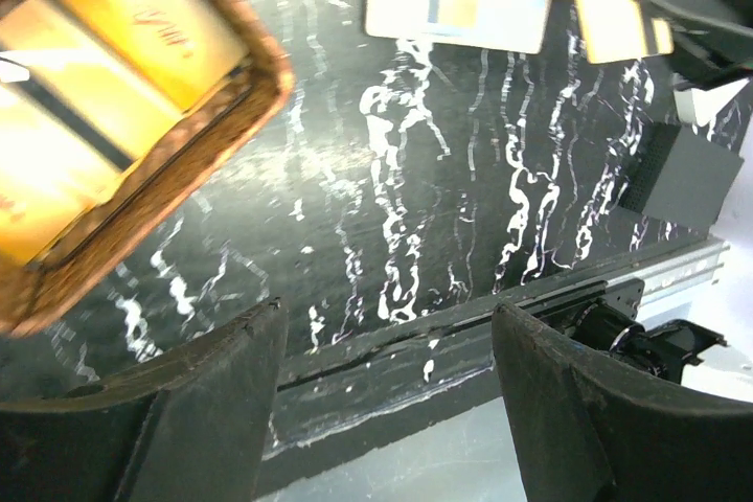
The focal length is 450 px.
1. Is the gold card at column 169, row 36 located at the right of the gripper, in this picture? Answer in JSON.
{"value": false}
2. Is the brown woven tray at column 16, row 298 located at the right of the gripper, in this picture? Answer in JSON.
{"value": false}
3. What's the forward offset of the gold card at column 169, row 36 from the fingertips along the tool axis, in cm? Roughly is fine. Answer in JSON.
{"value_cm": 17}
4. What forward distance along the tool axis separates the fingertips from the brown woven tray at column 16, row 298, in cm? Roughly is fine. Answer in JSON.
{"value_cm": 5}
